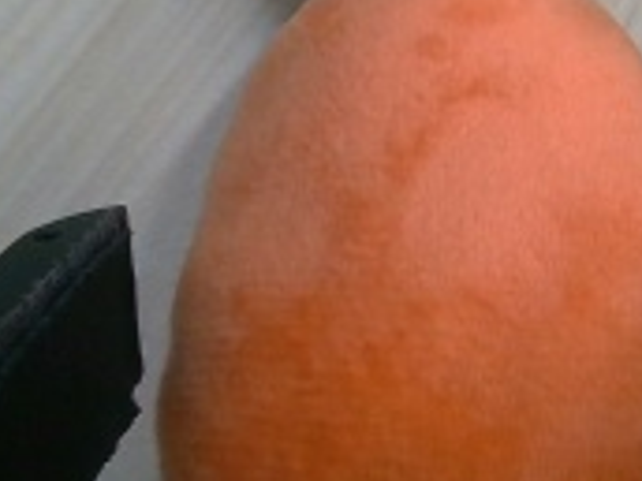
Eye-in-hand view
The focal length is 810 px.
Tell me the distance from the camera to the spot at x=416, y=169. Answer in mm. Just the number. -> 76
Tell me the distance from the camera to the spot at x=423, y=192. Answer in mm. Just the number. -> 75
Tell me the distance from the camera to the spot at x=139, y=16. Answer in mm. Just the number. -> 150
Tell me the distance from the camera to the spot at x=449, y=337. Answer in mm. Just the number. -> 72
Tell me the distance from the camera to the spot at x=599, y=415. Answer in mm. Just the number. -> 71
Tell me the distance from the camera to the spot at x=315, y=415. Answer in mm. Just the number. -> 73
If I'm looking through this camera, how far away is the spot at x=348, y=54? Answer in mm. Just the number. -> 84
